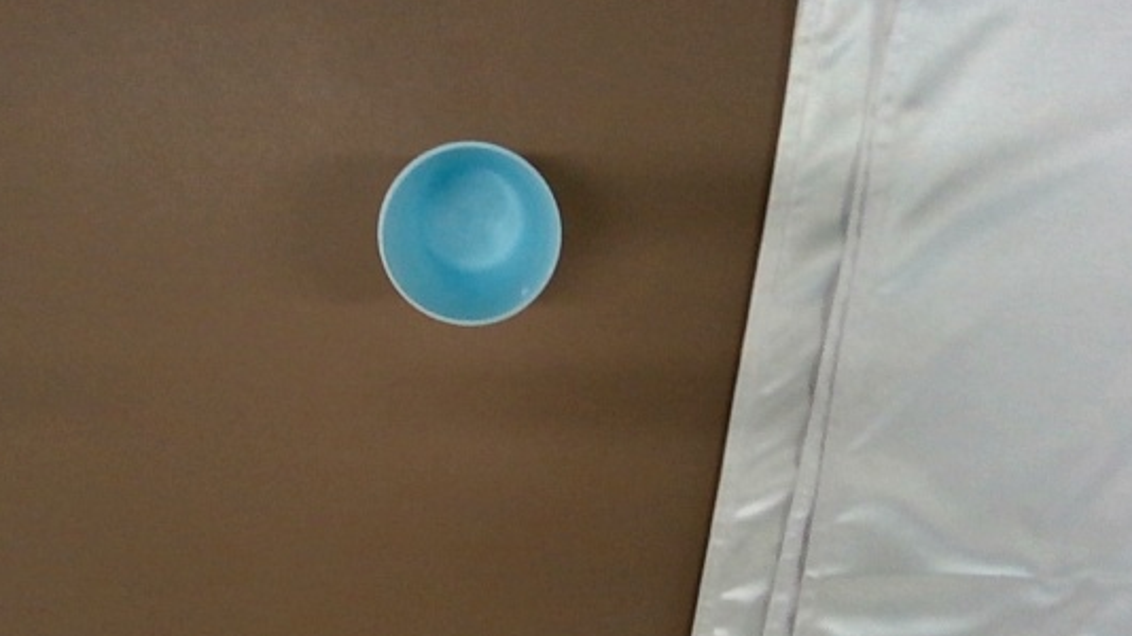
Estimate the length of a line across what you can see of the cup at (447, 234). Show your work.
Physical size: about 8.0 cm
Opposite edges: (378, 234), (560, 234)
Size in the image = 560 - 378 = 182 px
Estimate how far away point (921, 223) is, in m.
0.412
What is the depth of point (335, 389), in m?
0.444
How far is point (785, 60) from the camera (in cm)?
39.3
